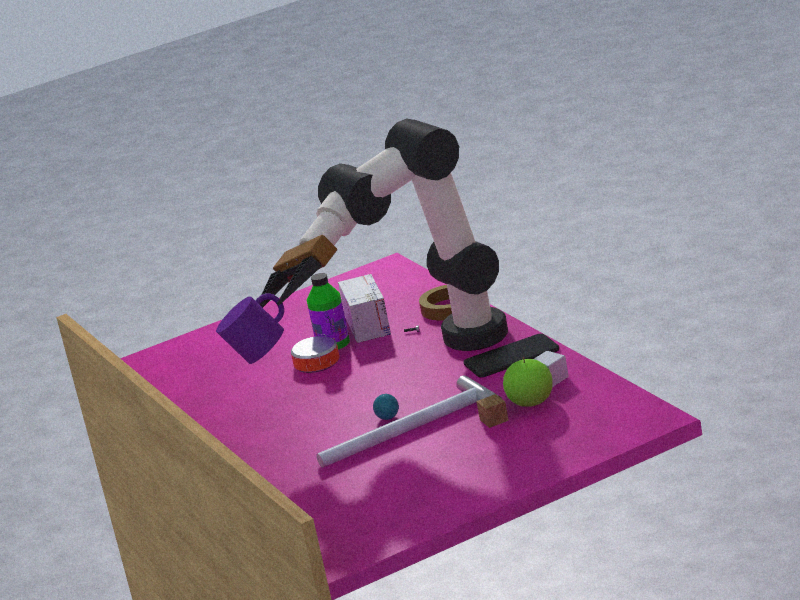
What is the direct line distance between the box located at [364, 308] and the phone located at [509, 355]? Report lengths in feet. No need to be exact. 1 foot
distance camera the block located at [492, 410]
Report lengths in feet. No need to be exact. 12 feet
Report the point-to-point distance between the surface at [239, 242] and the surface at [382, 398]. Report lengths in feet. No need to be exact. 9 feet
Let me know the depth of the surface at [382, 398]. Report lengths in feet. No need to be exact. 12 feet
